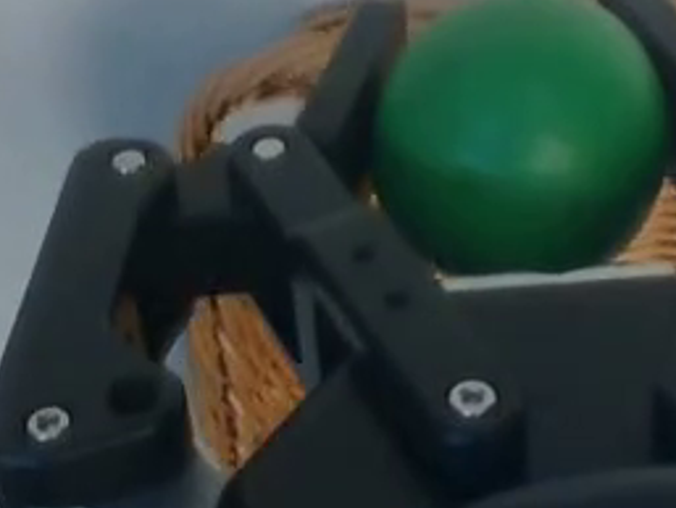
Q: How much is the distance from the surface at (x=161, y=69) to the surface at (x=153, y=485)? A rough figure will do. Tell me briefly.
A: Between the surface at (x=161, y=69) and the surface at (x=153, y=485), the distance is 30 centimeters.
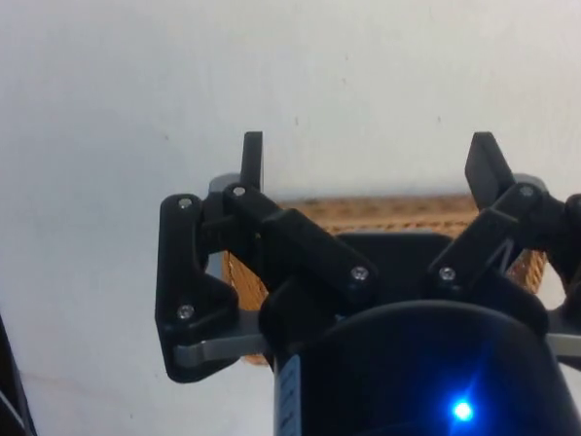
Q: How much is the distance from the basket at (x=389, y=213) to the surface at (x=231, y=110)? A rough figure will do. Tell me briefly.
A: Between the basket at (x=389, y=213) and the surface at (x=231, y=110), the distance is 16 centimeters.
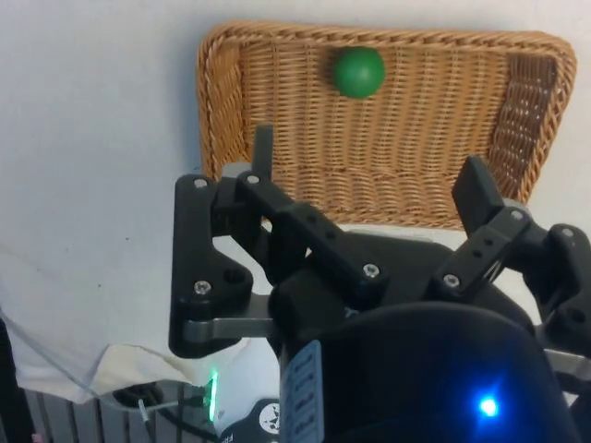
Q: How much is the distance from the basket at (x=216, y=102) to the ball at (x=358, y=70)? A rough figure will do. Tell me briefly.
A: Between the basket at (x=216, y=102) and the ball at (x=358, y=70), the distance is 12 centimeters.
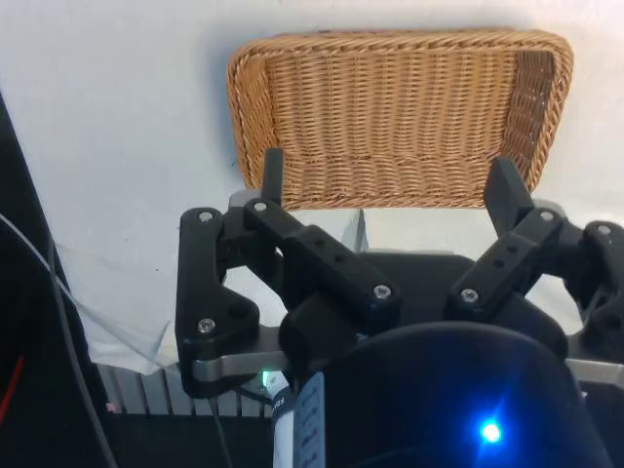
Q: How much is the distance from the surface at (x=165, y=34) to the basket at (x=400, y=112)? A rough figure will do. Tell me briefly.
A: Between the surface at (x=165, y=34) and the basket at (x=400, y=112), the distance is 24 centimeters.
